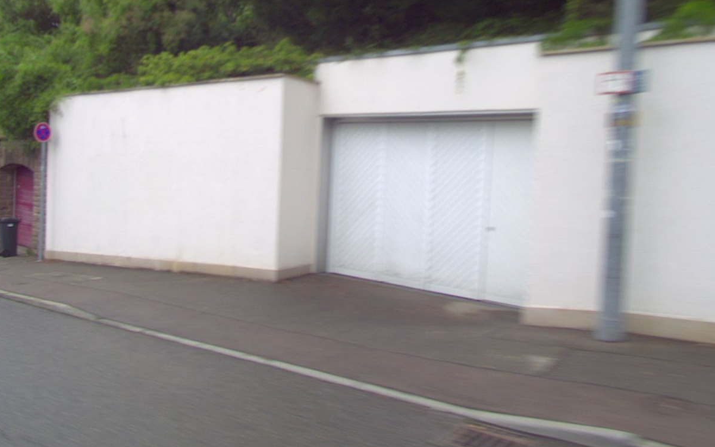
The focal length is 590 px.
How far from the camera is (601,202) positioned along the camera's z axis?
619 cm

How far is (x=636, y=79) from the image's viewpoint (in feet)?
18.4

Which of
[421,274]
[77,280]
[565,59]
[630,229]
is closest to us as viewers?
[630,229]

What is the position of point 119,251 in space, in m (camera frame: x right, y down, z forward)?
(-4.69, 0.54, 11.39)

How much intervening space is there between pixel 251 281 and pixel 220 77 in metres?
3.56

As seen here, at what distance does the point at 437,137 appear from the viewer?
27.8 feet

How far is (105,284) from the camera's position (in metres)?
9.75

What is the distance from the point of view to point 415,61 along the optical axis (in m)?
8.29

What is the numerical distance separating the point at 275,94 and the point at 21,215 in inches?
413

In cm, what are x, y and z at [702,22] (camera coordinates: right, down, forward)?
(353, -201, 629)

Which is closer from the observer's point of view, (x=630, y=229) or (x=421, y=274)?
(x=630, y=229)

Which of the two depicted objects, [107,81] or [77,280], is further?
[107,81]

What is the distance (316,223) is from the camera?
9.49 m

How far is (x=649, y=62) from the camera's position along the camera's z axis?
19.0ft

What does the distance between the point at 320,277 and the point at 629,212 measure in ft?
16.7

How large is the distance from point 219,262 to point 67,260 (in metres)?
5.05

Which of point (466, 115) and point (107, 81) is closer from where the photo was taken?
point (466, 115)

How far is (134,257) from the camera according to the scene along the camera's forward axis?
11.1 metres

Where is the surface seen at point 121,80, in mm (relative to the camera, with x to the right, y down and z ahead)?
(-5092, -2998, 12287)

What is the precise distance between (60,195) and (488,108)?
9.69 m

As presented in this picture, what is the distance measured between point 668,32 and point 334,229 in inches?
209

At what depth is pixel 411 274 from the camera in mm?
8874

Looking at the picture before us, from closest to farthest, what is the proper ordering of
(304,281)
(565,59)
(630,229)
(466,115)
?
(630,229) < (565,59) < (466,115) < (304,281)
